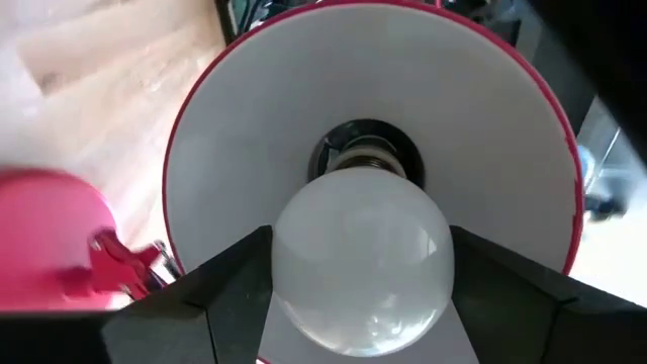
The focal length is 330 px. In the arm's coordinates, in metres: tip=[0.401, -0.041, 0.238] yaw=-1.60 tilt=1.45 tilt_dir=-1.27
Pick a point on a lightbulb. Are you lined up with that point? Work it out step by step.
Lightbulb: at (361, 260)
Where the gripper would land, going straight down: (359, 238)
Offset right in the image ≈ -0.024 m
Offset up in the image ≈ -0.001 m
Image right, in the arm's axes = (cos(yaw), sin(yaw)) = (cos(-1.60), sin(-1.60)) = (-0.029, -1.000)
Image up, in the arm's axes = (-sin(yaw), cos(yaw)) = (1.000, -0.029)
Move = offset right × image right + offset up × image up = -0.024 × (-0.029, -1.000) + (-0.001) × (1.000, -0.029) = (0.000, 0.024) m
Goal = tip + move = (0.401, -0.041) + (0.000, 0.024) = (0.401, -0.017) m
Distance to move = √(0.000² + 0.024²) = 0.024 m
Lined up (within 0.02 m)? 0.024 ≥ 0.02, so no
